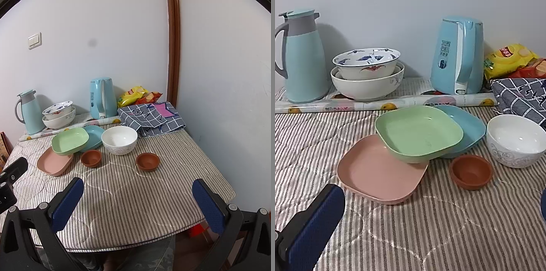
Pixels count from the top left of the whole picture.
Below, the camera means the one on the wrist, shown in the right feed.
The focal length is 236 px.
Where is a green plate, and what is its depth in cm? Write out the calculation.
Position in the image: (419, 135)
Edge pixels: (383, 142), (458, 124)
Size in the image = √((458 - 383)² + (142 - 124)²) = 77 px
Real size ≈ 13.9 cm
Depth = focal length · real size / size in the image = 236 · 13.9 / 77 = 42.6 cm
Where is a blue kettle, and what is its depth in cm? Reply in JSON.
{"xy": [459, 60], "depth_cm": 55.1}
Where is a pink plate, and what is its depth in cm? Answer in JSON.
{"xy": [380, 171], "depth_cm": 38.5}
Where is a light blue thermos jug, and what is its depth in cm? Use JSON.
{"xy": [302, 58], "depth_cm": 49.1}
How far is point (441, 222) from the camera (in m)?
0.319
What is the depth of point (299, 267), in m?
0.060
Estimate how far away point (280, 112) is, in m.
0.492
